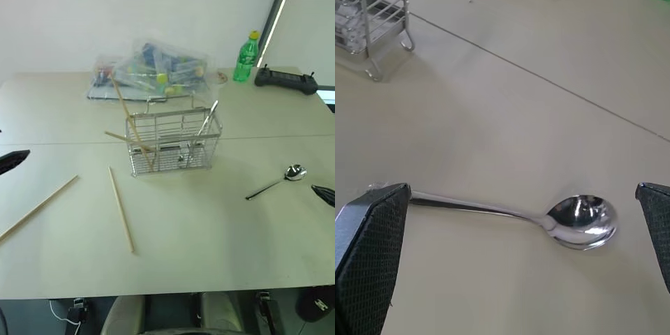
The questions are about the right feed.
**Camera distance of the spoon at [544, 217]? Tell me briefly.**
About 23 centimetres from the camera.

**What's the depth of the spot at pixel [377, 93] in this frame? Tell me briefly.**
28 centimetres, roughly.

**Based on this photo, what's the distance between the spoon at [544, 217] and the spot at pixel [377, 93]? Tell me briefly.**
They're about 18 centimetres apart.

